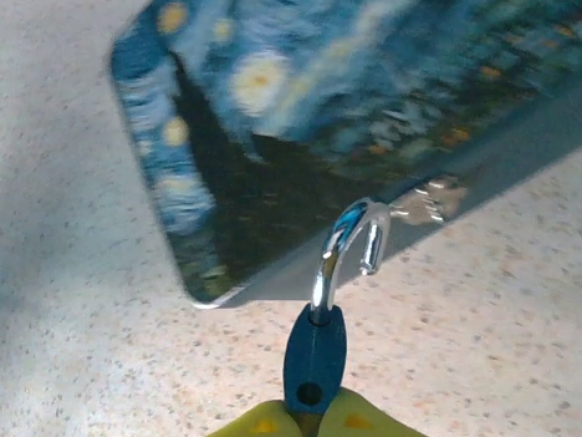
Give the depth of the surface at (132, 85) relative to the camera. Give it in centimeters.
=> 20.4 cm
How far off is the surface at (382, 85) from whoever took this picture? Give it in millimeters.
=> 145 mm
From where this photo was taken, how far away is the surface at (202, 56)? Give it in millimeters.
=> 185 mm
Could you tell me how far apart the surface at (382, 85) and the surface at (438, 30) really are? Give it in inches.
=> 0.8 in
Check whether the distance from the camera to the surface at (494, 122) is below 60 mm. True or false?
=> False
